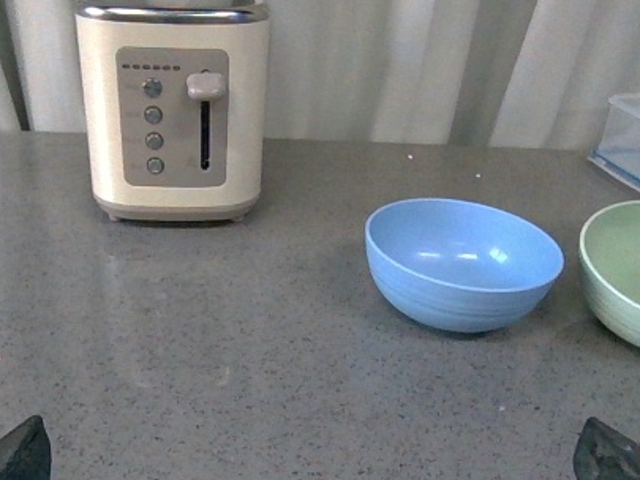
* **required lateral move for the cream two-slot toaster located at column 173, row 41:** left
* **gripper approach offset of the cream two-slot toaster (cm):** 42.0
